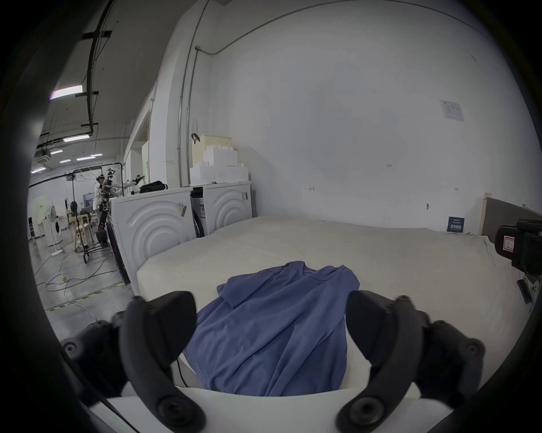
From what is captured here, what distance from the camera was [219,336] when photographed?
0.971 feet

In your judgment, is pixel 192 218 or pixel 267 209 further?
pixel 267 209

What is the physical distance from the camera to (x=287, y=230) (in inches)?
40.19

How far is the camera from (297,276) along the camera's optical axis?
0.535 metres

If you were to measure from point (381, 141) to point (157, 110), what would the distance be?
110.34 inches

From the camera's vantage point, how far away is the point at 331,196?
1261 mm

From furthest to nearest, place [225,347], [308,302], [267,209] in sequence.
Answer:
[267,209] → [308,302] → [225,347]

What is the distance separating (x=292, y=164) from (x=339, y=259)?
102.8cm

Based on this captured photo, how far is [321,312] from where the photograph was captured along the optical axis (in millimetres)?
329

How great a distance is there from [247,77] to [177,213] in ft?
5.784

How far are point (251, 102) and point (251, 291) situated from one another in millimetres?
1843

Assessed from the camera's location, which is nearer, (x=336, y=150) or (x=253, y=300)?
(x=253, y=300)

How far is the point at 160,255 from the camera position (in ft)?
2.348

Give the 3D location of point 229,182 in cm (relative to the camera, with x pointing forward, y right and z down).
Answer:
(133.6, -36.9, -30.1)

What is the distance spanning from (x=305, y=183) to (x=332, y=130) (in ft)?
1.716

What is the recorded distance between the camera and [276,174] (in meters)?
1.520

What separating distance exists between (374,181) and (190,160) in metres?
2.043

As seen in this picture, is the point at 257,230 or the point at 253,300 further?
the point at 257,230

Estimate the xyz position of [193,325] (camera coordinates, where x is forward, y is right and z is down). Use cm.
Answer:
(7.9, -5.0, 6.9)

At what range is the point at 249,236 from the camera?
94.6 cm

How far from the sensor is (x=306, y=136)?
4.162 ft

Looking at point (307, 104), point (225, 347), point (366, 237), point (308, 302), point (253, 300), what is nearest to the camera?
point (225, 347)

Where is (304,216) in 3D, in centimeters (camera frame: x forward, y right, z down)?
(143.5, 30.1, -0.7)
